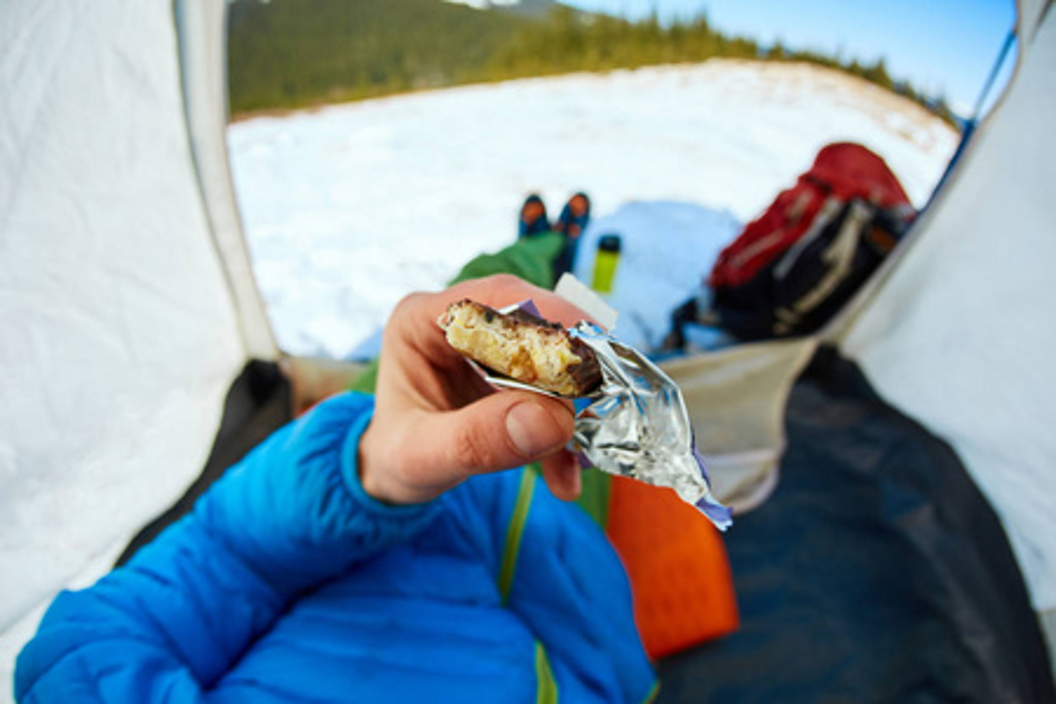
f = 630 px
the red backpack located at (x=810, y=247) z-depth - 1.34 m
